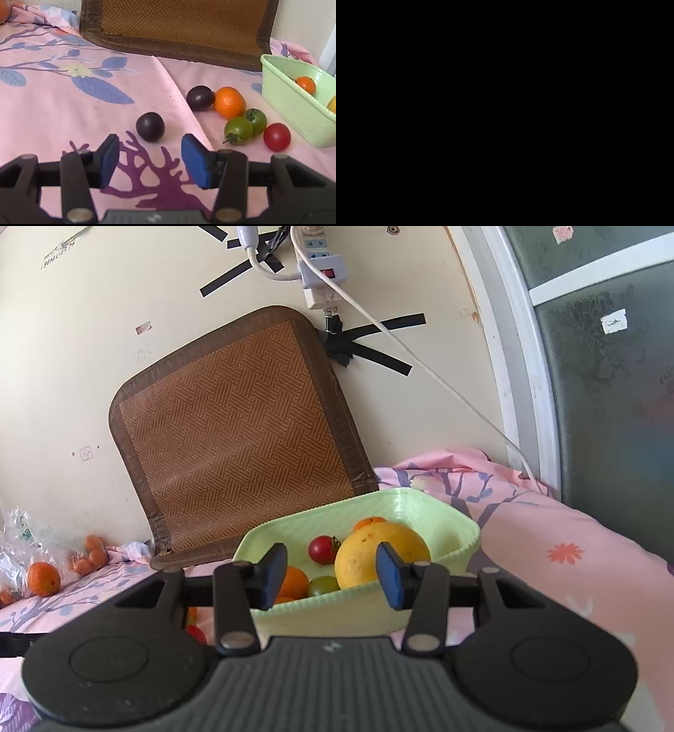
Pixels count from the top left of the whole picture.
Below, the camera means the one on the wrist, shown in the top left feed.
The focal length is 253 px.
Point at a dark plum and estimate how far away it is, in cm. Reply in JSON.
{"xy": [200, 98], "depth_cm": 25.8}
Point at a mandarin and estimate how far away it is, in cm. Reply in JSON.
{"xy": [229, 102], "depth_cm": 25.2}
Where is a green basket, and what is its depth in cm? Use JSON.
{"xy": [307, 116], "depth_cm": 25.7}
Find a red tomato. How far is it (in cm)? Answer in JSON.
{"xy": [276, 137], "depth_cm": 22.4}
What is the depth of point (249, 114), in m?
0.238
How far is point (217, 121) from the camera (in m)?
0.258
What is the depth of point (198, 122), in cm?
22.8
